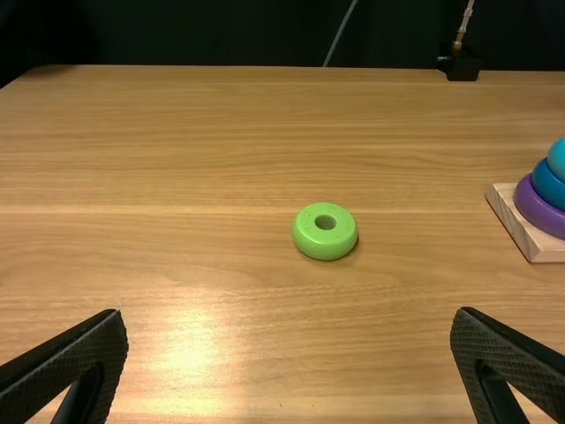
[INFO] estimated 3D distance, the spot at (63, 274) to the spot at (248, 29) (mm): 457
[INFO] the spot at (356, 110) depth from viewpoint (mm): 460
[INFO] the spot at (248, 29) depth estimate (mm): 548
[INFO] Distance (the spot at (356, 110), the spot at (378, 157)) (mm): 111
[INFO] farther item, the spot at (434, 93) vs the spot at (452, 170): spot at (434, 93)
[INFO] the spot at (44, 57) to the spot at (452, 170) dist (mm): 643
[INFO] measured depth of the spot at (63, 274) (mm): 258
